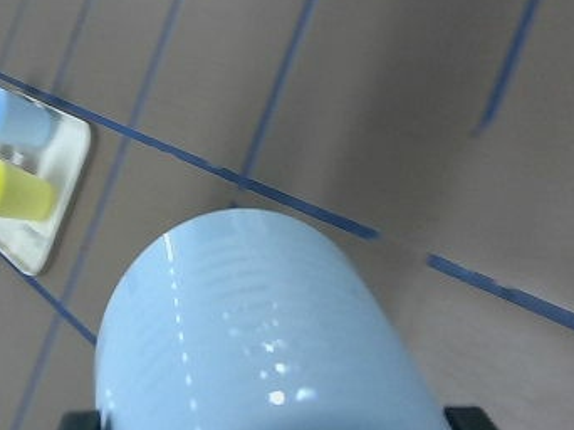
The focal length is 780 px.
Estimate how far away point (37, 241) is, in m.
1.063
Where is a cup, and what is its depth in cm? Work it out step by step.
Pixel: (7, 190)
Edges: (9, 217), (24, 170)
Apparent span = √((24 − 9)² + (217 − 170)²) = 49 px
True span ≈ 6.5 cm
Distance from the camera = focal length × true span ÷ apparent span = 780 × 6.5 ÷ 49 = 103.5 cm
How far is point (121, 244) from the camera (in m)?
0.916
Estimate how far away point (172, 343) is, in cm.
14.3
